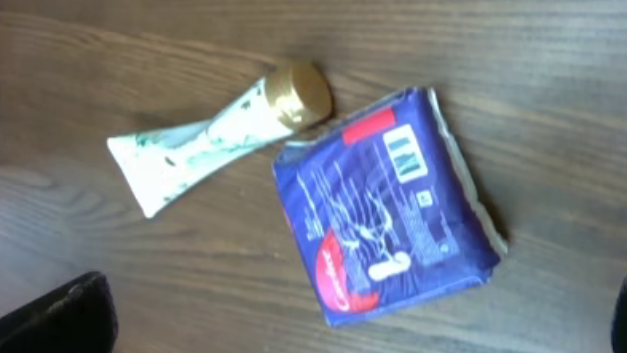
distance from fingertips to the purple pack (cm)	24
